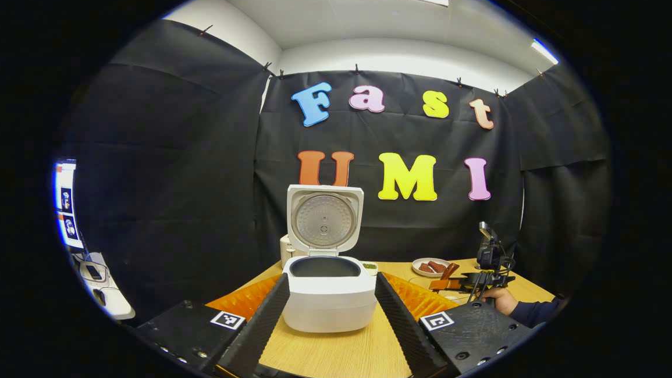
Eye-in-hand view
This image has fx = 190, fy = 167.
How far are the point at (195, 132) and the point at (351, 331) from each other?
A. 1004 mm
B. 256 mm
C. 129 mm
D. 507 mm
A
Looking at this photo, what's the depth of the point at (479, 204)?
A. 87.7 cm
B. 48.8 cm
A
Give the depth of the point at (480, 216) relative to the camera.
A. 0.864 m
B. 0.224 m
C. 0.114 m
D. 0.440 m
A
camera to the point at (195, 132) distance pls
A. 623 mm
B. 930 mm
A
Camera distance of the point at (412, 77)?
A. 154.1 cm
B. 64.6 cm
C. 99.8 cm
C
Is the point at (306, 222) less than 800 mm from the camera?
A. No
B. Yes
B
